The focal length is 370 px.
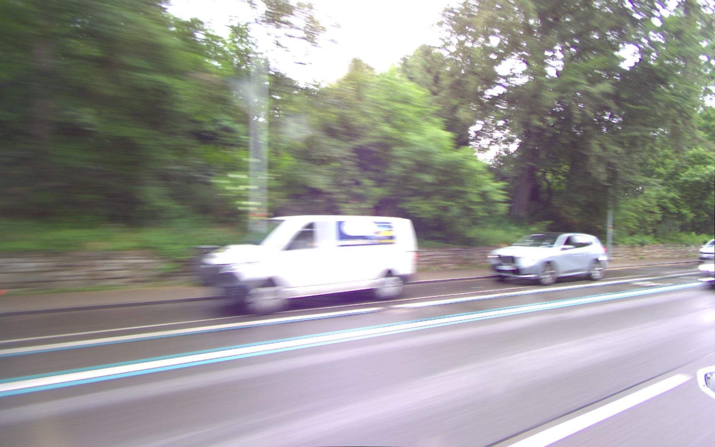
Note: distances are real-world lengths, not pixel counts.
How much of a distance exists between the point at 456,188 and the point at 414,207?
177cm

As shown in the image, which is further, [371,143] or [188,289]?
[371,143]

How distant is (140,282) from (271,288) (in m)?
4.63

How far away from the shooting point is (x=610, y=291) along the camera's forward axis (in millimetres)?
9734

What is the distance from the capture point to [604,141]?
53.3 ft

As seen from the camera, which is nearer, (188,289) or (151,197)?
(188,289)

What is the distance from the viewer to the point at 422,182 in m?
14.1

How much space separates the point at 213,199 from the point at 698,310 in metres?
13.7

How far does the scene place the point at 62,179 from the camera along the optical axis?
11.1 metres

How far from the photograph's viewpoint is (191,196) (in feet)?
42.9

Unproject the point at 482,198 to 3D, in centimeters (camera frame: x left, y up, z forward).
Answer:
(-532, 117, 1602)

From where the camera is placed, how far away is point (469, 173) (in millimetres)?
14239

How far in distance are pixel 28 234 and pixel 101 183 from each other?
438 cm

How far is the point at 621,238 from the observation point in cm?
2291

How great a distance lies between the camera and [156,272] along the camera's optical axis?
9.87 metres

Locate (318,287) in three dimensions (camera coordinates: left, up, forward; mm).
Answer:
(885, -1261, 7815)

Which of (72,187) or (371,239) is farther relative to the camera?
(72,187)

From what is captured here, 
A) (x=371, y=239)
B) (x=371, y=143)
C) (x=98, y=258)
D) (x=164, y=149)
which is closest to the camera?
(x=371, y=239)

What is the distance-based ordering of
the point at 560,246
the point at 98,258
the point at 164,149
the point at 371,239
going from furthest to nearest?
1. the point at 560,246
2. the point at 164,149
3. the point at 98,258
4. the point at 371,239

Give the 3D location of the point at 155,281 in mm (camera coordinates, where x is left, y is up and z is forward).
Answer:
(5428, -1418, 9740)

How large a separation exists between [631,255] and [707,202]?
859 centimetres

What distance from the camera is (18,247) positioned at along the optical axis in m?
8.54

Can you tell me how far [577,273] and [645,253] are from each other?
14.4 metres
